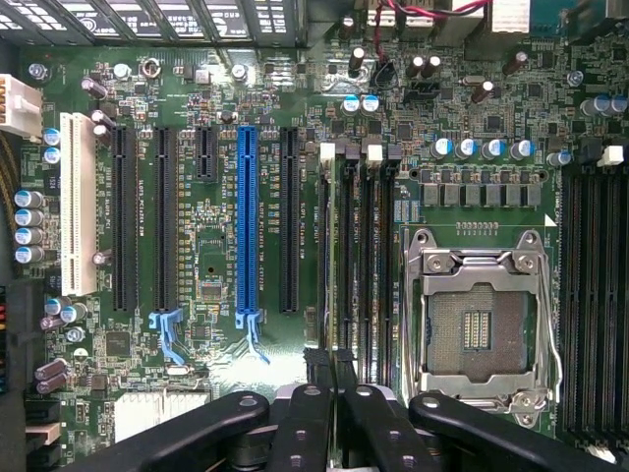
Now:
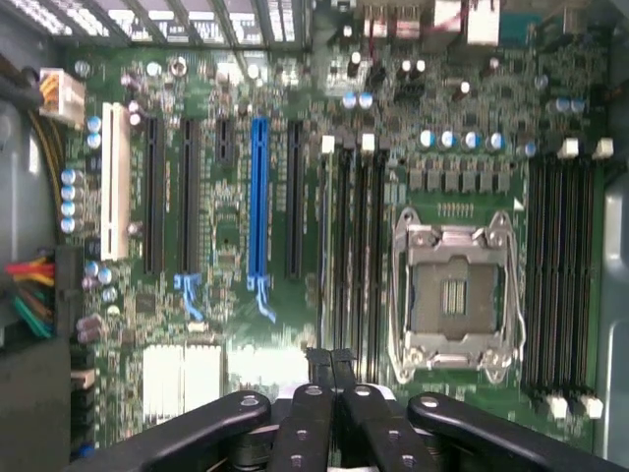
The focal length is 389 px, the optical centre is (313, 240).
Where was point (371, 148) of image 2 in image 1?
[378, 159]
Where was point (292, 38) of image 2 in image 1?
[283, 31]
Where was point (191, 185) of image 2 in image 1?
[167, 205]
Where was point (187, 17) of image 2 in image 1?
[158, 9]
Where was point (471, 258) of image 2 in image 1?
[496, 284]
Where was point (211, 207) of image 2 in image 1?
[193, 231]
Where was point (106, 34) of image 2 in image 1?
[64, 30]
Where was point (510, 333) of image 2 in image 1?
[543, 371]
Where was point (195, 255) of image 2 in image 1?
[174, 287]
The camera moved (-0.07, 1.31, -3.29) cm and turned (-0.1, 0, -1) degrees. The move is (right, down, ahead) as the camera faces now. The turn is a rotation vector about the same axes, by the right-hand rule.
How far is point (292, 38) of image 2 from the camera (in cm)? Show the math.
Match in image 1: (283, 31)
Lens distortion: small
Without the rotation = (283, 31) rotated by (0.1, 0, 1) degrees = (287, 30)
Disparity in y = 30 − 38 = -8 px, too small to triangulate
Depth by eye ≈ 21.3 cm
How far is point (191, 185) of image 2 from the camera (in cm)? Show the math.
Match in image 1: (167, 205)
Lens distortion: small
Without the rotation = (167, 205) rotated by (0.1, 0, 1) degrees = (168, 202)
Disparity in x = 168 − 191 = -23 px
Pixels from centre = 168 − 313 = -145 px
Depth = (focal length × move right − pixels from centre × move ahead) ÷ disparity = (389 × (-0.07) − (-145) × (-3.29)) ÷ (-23) = (-27.23 − 477.05) ÷ (-23) = -504.28 ÷ (-23) = 21.9 cm
